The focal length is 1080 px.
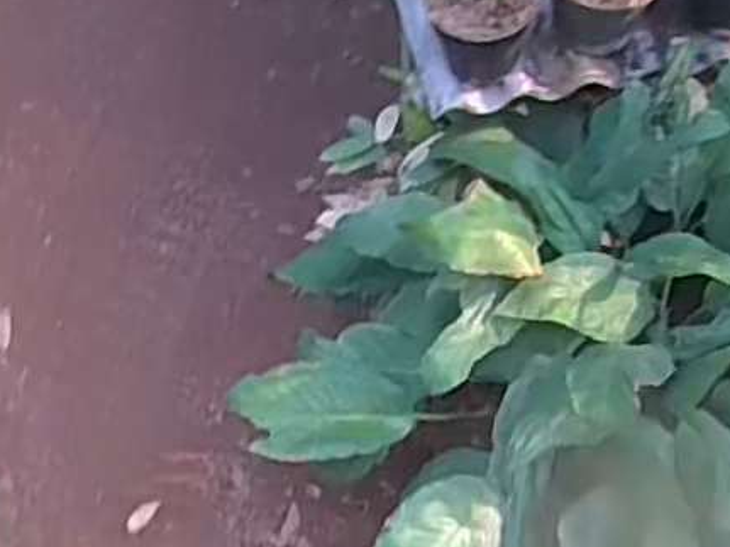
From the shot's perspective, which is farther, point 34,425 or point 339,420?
point 34,425

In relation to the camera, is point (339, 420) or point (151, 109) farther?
point (151, 109)

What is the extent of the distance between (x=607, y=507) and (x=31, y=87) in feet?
4.09

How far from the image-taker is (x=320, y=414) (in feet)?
3.55

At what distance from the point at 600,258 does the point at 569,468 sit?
20.4cm

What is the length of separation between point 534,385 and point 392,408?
0.16 metres

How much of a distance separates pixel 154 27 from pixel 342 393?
1.02 meters

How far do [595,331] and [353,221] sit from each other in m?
0.27

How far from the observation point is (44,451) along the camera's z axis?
59.89 inches

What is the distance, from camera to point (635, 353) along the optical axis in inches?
38.63

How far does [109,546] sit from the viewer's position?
1445 millimetres

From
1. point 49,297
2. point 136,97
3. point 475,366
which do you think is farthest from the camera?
point 136,97

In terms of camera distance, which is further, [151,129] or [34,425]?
[151,129]

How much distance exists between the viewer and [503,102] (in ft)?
3.65

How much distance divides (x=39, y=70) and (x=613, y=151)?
113.1cm

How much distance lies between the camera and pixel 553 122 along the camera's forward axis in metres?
1.23

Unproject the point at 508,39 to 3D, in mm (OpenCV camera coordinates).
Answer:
(141, -228, 1040)

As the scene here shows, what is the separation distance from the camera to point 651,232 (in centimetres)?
113.9

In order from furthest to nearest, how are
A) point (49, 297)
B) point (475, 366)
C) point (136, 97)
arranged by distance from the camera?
point (136, 97)
point (49, 297)
point (475, 366)

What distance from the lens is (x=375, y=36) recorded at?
1.77m

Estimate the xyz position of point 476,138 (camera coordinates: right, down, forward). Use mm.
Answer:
(123, -149, 1180)

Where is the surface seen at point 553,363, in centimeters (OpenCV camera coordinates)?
(17.5, 8.3, 100.4)

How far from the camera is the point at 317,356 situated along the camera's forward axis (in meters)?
1.08
